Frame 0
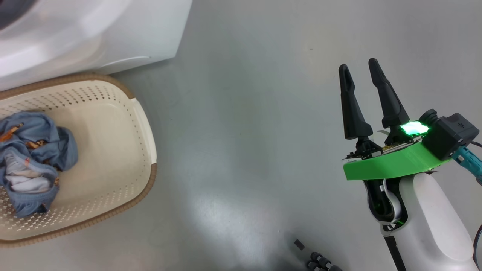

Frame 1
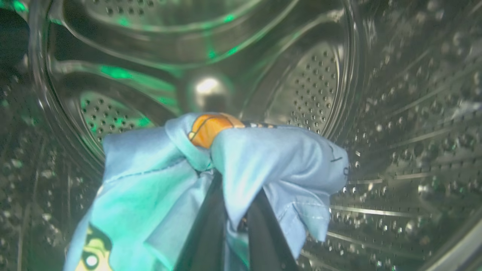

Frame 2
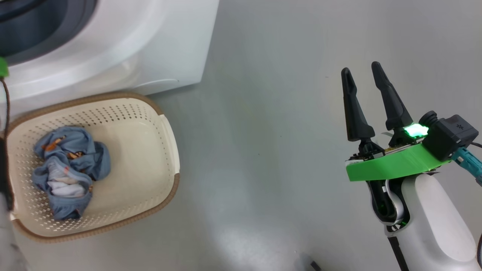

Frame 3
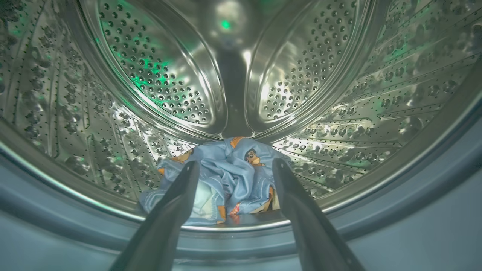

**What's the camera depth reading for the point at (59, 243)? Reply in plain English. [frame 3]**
It's about 116 millimetres away.

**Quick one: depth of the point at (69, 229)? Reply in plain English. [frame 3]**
Roughly 125 millimetres from the viewpoint.

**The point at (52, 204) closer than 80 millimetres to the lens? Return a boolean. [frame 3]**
False

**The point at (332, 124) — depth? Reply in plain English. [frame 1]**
Maybe 329 millimetres.

